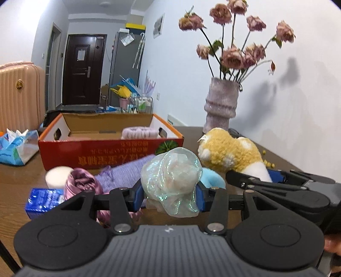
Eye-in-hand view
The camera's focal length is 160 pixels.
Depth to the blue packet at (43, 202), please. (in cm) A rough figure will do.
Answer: 17 cm
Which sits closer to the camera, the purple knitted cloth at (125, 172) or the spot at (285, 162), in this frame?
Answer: The purple knitted cloth at (125, 172)
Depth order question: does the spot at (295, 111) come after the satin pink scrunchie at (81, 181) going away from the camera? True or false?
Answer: True
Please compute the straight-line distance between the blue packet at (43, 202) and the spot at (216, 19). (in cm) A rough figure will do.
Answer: 62 cm
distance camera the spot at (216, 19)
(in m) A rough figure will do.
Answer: 0.38 m
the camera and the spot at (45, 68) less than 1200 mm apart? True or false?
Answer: False
